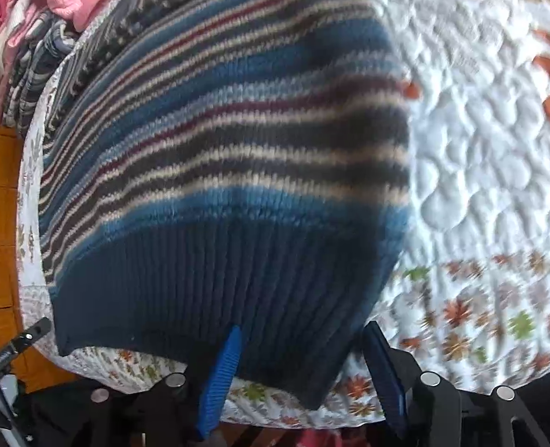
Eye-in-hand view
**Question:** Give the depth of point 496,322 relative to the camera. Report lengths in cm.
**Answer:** Point 496,322 sits about 8.4 cm away.

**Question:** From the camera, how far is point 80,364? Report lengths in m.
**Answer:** It's 0.243 m away.

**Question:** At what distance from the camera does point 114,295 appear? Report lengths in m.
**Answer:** I'd say 0.197 m.

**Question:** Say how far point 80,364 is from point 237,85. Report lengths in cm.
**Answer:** ~35.4 cm

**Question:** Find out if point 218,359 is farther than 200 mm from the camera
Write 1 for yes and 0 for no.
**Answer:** 0

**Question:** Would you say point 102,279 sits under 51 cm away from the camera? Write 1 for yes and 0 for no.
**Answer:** 1

